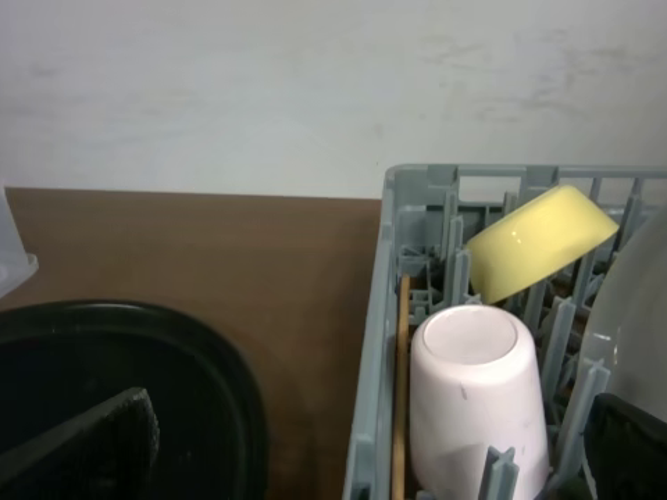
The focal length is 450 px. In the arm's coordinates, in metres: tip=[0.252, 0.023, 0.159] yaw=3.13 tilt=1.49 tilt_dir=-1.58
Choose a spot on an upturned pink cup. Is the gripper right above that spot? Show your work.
Upturned pink cup: at (474, 389)
Spot straight below the gripper: below the image
Gap right in the image ~ 0.045 m
Gap up in the image ~ 0.078 m
Image right, in the arm's axes = (cos(yaw), sin(yaw)) = (cos(3.13), sin(3.13)) = (-1.000, 0.012)
Image up, in the arm's axes = (-sin(yaw), cos(yaw)) = (-0.012, -1.000)
Move = gap right * image right + gap up * image up = 0.045 * (-1.000, 0.012) + 0.078 * (-0.012, -1.000) = (-0.046, -0.077) m
New position = tip + move = (0.252, 0.023) + (-0.046, -0.077) = (0.206, -0.054) m
Distance to move = sqrt((-0.046)**2 + (-0.077)**2) = 0.090 m
Lined up (within 0.02 m)? 0.090 >= 0.02, so no
